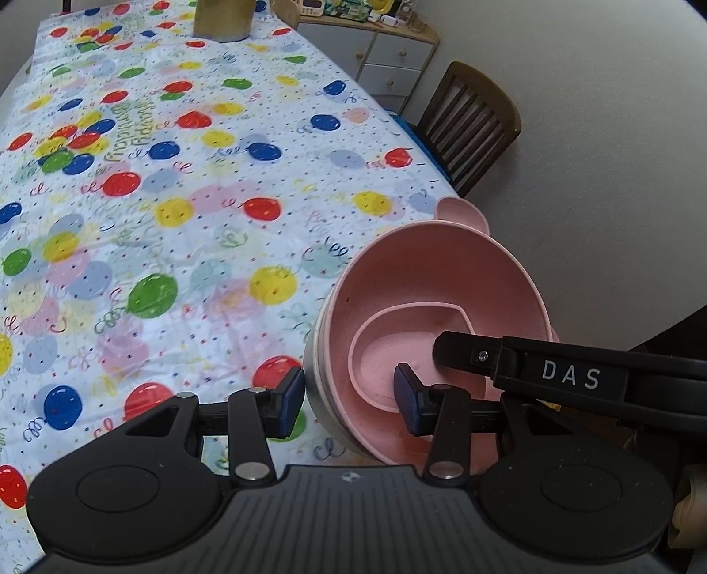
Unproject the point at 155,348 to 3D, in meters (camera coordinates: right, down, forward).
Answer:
(-0.165, 0.046, 0.244)

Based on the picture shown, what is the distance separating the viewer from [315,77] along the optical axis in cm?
52.8

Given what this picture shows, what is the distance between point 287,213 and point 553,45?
3.247 feet

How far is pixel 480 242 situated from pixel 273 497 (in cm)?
12.8

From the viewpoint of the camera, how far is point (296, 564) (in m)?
0.037

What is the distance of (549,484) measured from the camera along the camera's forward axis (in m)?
0.050

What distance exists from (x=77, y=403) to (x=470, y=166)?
112.1cm

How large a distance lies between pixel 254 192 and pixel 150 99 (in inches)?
11.00

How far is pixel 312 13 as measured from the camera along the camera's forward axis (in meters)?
0.681

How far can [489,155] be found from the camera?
86.6 cm

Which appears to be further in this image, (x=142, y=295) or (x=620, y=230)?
(x=620, y=230)

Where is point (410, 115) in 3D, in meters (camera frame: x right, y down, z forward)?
(0.255, -0.746, 1.226)

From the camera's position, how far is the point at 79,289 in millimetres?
238

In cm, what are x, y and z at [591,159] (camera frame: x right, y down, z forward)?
(70.2, -39.2, 71.4)

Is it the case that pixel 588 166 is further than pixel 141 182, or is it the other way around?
pixel 588 166

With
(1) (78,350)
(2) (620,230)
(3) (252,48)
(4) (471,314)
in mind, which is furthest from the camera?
(2) (620,230)

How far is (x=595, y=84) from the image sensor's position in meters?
0.593

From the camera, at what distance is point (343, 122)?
18.80 inches

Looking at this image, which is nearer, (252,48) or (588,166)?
(252,48)

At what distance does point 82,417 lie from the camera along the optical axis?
7.58 inches

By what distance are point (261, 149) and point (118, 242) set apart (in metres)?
0.218

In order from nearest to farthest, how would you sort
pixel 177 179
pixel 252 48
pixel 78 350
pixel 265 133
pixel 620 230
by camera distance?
pixel 78 350, pixel 177 179, pixel 265 133, pixel 252 48, pixel 620 230

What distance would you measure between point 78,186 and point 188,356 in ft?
0.864
